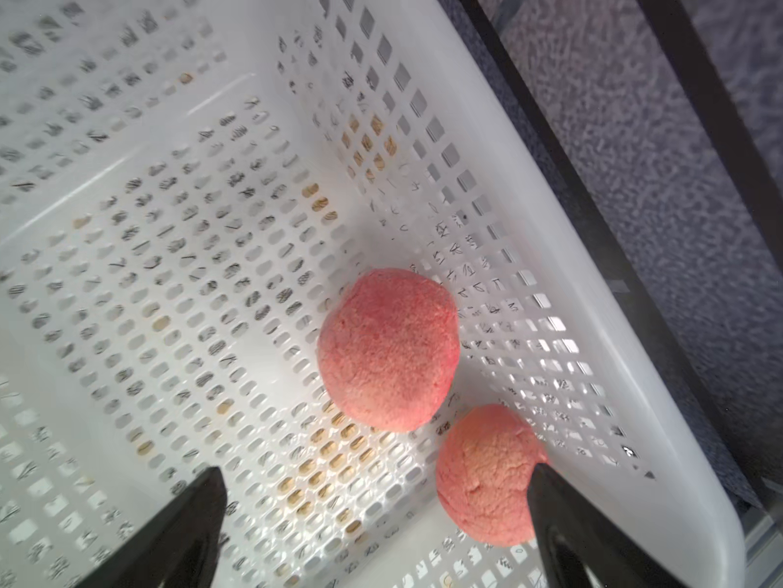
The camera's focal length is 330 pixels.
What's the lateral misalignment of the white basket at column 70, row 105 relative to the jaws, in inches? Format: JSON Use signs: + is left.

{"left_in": 5.8}

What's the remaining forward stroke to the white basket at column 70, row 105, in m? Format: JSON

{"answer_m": 0.115}

